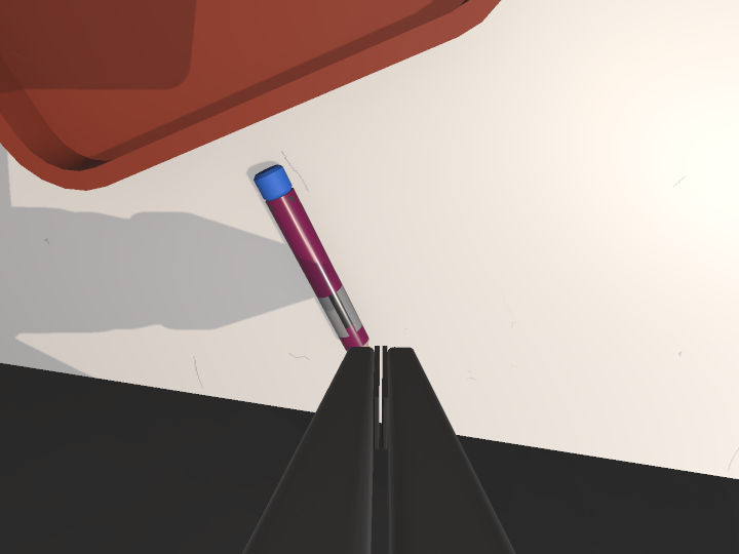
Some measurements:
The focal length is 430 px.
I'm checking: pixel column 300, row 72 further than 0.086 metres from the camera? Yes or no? yes
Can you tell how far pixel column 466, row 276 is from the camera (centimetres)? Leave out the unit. 15.5
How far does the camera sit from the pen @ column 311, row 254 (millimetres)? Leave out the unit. 141
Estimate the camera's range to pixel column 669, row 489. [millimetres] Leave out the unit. 365
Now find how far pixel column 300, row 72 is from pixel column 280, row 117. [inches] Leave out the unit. 0.6
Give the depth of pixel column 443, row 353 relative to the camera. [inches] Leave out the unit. 6.7
